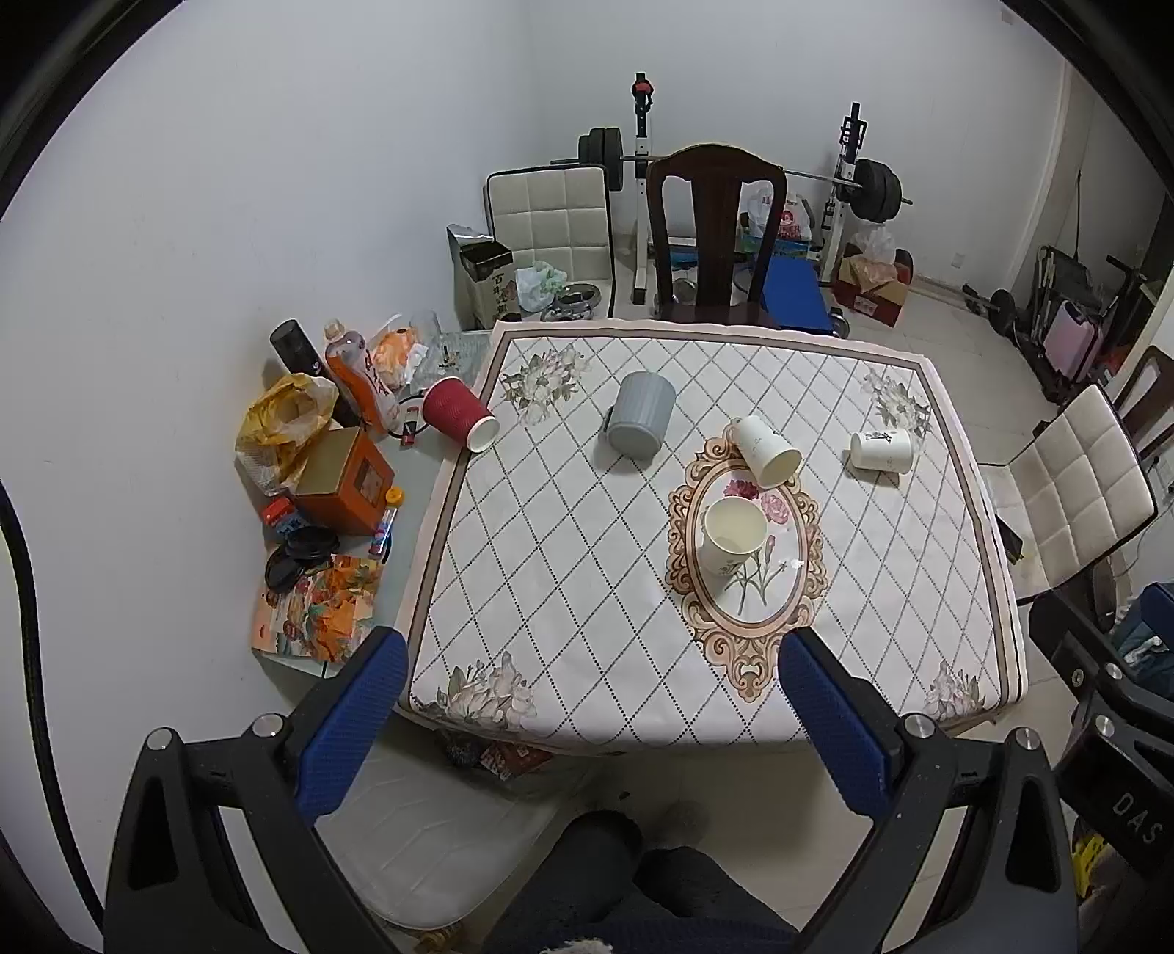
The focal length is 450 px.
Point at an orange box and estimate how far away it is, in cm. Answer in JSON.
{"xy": [343, 482], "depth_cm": 53.5}
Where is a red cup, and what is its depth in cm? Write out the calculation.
Location: (459, 420)
Endpoints: (443, 434), (479, 398)
Apparent size = √((479 - 443)² + (434 - 398)²) = 51 px
Real size ≈ 7.6 cm
Distance from the camera = focal length × real size / apparent size = 450 × 7.6 / 51 = 67.1 cm
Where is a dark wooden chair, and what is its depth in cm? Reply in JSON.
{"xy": [714, 235], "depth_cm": 115.7}
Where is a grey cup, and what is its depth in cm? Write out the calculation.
Location: (641, 413)
Endpoints: (621, 456), (660, 375)
Apparent size = √((660 - 621)² + (456 - 375)²) = 90 px
Real size ≈ 12.8 cm
Distance from the camera = focal length × real size / apparent size = 450 × 12.8 / 90 = 64.0 cm
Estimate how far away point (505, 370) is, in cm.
77.1
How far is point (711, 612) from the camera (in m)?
0.521
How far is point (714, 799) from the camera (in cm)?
92.7
